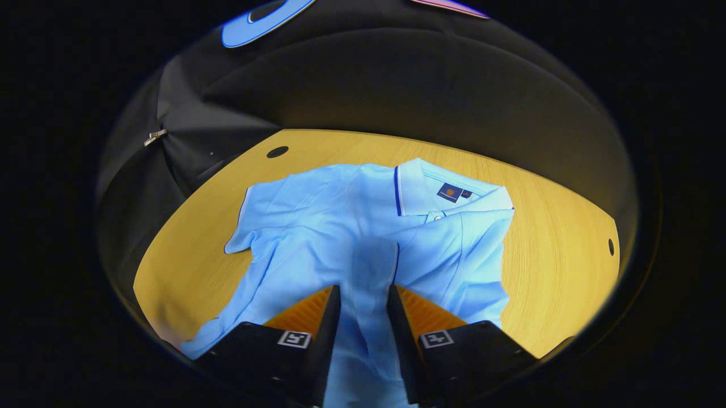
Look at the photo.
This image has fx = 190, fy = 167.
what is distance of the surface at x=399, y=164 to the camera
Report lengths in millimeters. approx. 278mm
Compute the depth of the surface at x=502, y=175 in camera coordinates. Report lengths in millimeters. approx. 240mm
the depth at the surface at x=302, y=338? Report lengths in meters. approx. 0.063m
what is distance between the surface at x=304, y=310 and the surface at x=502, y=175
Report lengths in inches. approx. 13.4in
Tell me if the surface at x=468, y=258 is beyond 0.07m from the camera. yes
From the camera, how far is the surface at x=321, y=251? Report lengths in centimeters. approx. 17.9cm
